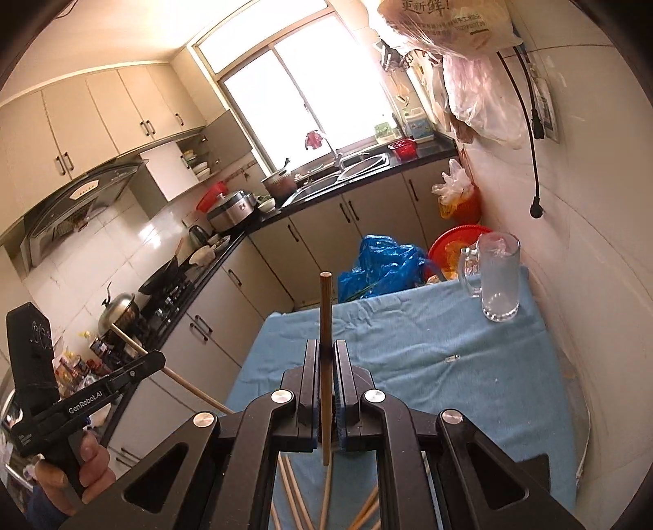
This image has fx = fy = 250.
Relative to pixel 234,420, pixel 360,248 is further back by 96 centimeters.
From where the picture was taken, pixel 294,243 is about 166 centimeters away.
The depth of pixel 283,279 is 190 centimeters.
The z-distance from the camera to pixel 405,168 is 120 centimeters.
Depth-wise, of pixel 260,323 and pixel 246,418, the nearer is pixel 246,418.
